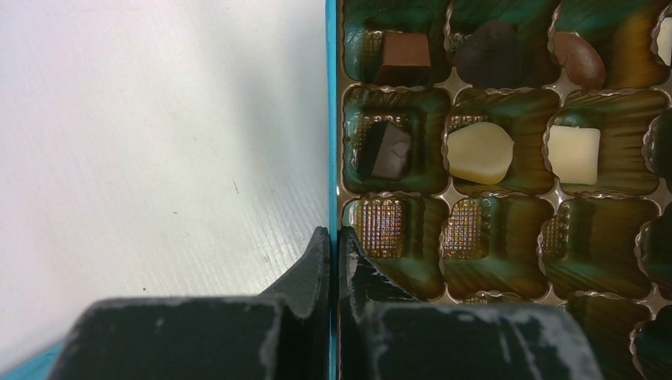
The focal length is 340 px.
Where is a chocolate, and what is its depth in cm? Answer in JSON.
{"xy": [386, 146], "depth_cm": 17.8}
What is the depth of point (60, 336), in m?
0.206
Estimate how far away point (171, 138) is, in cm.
19.5
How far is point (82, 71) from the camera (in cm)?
19.5
